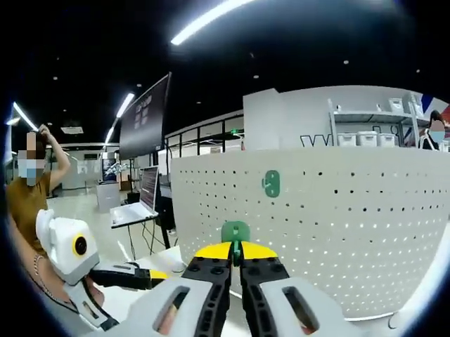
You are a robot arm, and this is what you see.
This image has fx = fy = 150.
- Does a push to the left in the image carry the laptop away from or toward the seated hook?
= away from
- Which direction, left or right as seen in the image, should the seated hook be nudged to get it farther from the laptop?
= right
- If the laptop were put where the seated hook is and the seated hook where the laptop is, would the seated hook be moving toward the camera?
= no
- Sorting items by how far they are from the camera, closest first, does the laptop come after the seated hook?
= yes
